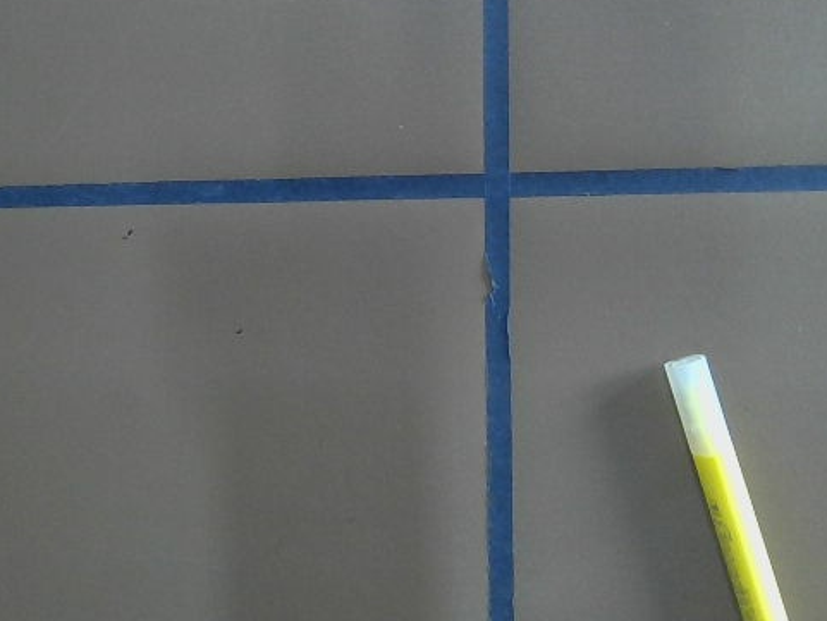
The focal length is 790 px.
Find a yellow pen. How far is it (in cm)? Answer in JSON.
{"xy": [688, 374], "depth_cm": 30.8}
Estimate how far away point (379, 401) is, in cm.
33.2
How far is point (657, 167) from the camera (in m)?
0.32
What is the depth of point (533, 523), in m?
0.32
